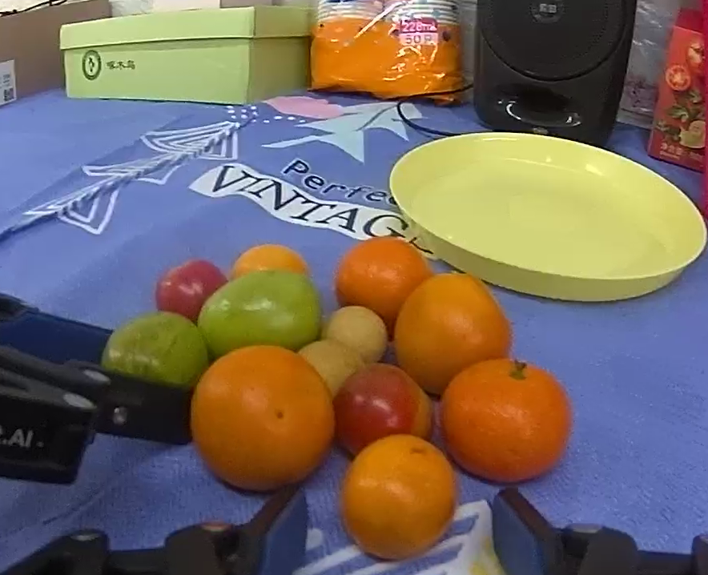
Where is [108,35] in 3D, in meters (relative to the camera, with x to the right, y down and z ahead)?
(-0.266, -0.277, 0.566)

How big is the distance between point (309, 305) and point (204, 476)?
7.3 centimetres

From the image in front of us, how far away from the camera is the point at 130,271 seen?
28.1cm

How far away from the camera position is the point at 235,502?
16.4 cm

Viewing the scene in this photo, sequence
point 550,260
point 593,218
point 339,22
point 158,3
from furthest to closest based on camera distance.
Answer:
point 158,3 → point 339,22 → point 593,218 → point 550,260

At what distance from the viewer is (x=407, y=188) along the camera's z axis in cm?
33.8

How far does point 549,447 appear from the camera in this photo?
0.163 meters

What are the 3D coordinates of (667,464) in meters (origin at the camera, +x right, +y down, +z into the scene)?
(0.106, 0.058, 0.176)

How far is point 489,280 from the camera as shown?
0.273m

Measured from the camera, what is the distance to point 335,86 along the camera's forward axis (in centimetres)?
54.6

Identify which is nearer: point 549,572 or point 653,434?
point 549,572

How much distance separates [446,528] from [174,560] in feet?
0.273

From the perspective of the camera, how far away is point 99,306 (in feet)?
0.843

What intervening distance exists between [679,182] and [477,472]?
0.330m

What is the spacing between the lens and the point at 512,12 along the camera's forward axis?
425 millimetres

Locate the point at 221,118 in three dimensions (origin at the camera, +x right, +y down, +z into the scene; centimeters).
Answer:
(-11.3, -14.5, 48.8)

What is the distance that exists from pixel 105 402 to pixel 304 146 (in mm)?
298

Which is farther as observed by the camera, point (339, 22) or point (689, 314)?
point (339, 22)

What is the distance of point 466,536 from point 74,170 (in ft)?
1.245

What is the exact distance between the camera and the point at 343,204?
0.353 m

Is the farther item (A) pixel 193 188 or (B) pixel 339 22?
(B) pixel 339 22

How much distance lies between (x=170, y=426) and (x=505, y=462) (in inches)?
3.95

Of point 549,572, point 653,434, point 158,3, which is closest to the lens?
point 549,572
